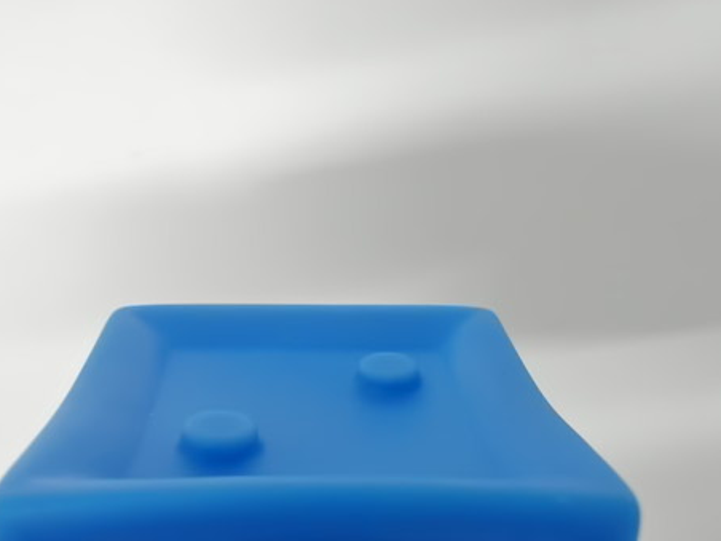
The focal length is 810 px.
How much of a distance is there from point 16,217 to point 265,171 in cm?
6.8

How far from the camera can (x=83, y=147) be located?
21.0 cm

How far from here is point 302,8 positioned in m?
0.204

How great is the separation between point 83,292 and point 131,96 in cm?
5.5

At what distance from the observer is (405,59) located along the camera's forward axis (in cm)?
20.8

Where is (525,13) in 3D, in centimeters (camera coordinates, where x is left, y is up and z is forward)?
(-4.1, 6.3, 20.7)

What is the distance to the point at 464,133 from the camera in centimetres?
21.3

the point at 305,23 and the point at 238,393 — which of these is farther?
the point at 305,23

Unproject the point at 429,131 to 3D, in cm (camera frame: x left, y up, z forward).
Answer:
(-1.8, 3.6, 21.3)

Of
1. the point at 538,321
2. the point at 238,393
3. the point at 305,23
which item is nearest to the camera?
the point at 238,393

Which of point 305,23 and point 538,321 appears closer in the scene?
point 305,23

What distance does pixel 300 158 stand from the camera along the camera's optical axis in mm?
213

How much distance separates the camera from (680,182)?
218 mm

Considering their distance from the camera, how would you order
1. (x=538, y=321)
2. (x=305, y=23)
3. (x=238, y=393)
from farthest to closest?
1. (x=538, y=321)
2. (x=305, y=23)
3. (x=238, y=393)

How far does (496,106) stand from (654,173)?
0.149ft

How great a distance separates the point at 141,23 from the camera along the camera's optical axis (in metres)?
0.203

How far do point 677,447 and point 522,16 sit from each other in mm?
128

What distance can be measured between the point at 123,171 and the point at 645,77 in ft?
0.446

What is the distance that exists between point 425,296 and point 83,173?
97 millimetres

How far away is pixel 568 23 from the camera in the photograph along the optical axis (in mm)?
208

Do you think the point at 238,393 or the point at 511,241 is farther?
the point at 511,241

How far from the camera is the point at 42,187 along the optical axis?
0.696 feet

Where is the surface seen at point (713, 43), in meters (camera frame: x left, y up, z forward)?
(-0.088, 0.056, 0.210)
